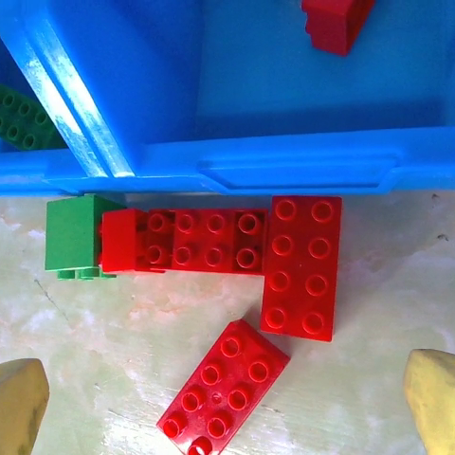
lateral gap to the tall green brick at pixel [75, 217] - left 0.077 meters
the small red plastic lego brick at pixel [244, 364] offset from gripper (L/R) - right 0.010 meters
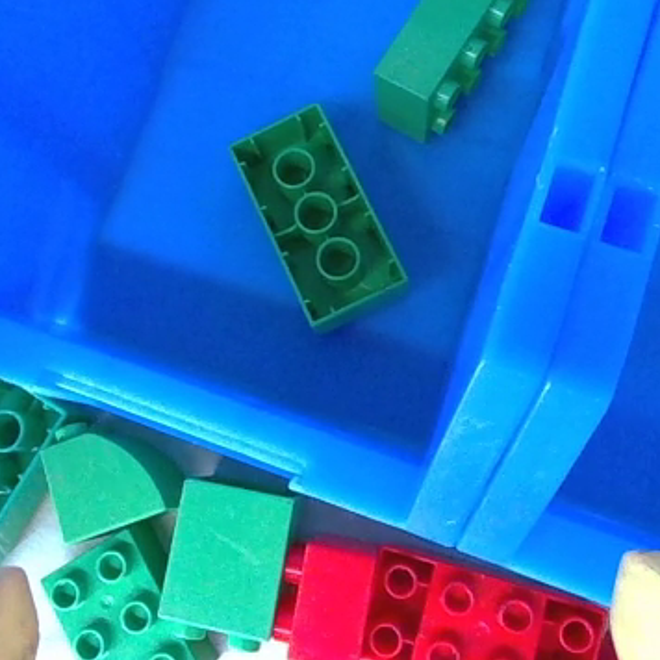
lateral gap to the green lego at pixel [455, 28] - right 0.042 meters
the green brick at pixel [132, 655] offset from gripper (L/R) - left 0.053 meters
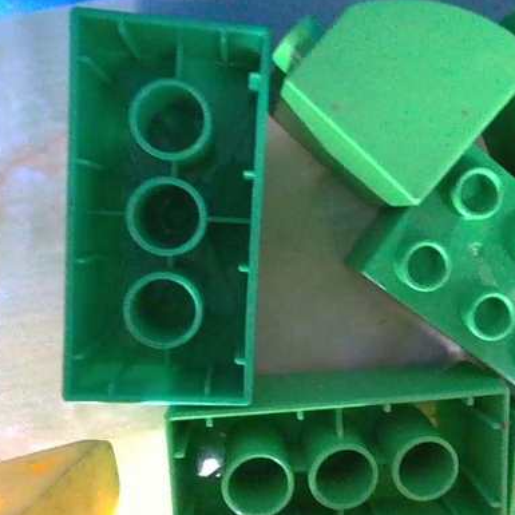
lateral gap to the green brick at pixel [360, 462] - right 0.008 meters
